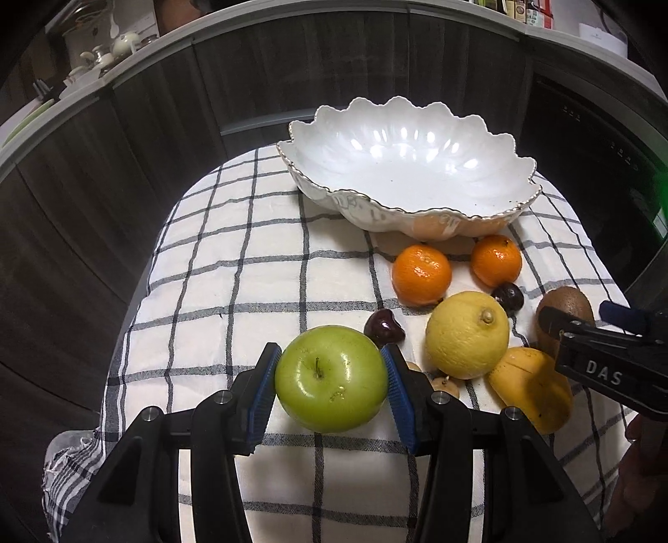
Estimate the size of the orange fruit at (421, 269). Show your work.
True size ≈ 4.5 cm
Edge pixels: (421, 244), (421, 305)
Size in pixels = 305 - 244 = 61 px
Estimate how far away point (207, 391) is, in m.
0.16
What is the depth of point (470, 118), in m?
0.27
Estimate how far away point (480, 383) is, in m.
0.15
